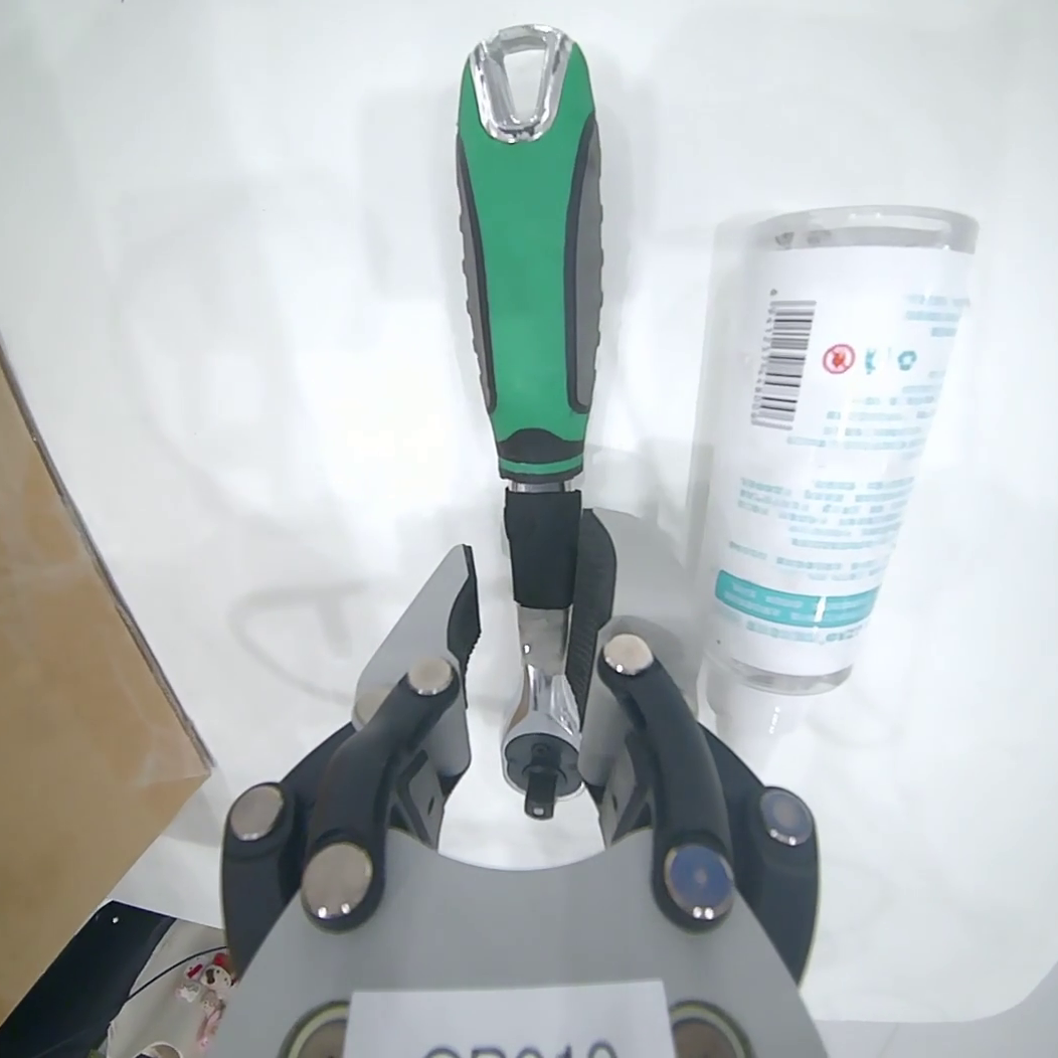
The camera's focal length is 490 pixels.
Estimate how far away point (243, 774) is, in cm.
23.2
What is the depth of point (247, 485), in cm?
15.9
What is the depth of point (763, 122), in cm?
9.3
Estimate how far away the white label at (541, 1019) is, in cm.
5.5
